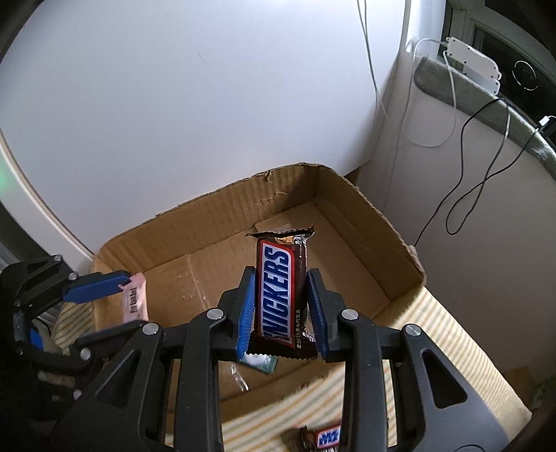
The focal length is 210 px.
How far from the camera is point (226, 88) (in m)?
0.19

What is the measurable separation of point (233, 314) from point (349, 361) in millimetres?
48

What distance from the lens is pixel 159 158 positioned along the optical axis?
0.643ft

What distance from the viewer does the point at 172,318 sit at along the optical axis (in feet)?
0.56

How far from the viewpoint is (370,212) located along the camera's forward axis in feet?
0.59

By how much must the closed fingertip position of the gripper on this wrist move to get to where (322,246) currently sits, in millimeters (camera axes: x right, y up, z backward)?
(45, 9, -92)

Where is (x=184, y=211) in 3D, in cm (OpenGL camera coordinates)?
(-8.9, 0.8, -18.6)

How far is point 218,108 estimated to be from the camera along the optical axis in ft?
0.67

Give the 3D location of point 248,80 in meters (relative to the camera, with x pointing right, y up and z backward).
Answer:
(-0.034, 0.155, -0.200)

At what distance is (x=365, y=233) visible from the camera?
0.20 meters

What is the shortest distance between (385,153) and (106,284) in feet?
1.91

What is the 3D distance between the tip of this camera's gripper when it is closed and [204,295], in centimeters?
10.1

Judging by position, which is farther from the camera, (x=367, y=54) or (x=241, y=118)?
(x=367, y=54)

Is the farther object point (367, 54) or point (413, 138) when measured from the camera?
point (413, 138)

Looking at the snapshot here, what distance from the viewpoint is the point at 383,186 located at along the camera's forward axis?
0.54 metres

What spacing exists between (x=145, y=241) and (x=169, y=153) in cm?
9.5

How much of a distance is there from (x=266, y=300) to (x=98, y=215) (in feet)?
0.70

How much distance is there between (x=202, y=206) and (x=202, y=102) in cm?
10.9

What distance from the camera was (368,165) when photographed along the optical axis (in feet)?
1.79

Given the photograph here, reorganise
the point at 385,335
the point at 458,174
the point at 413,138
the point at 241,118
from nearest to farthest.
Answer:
the point at 385,335, the point at 241,118, the point at 458,174, the point at 413,138

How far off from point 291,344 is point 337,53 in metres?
0.34

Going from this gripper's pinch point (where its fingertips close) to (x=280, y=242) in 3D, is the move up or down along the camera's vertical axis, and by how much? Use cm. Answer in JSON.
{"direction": "up", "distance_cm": 2.4}

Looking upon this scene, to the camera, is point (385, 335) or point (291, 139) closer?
point (385, 335)

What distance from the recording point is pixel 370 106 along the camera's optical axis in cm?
36.8

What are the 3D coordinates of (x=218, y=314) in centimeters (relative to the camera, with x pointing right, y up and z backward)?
(-2.4, -3.7, -7.6)

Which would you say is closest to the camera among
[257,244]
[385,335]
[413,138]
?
[385,335]

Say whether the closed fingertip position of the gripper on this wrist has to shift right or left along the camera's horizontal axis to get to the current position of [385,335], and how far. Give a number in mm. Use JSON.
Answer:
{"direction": "right", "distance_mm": 40}
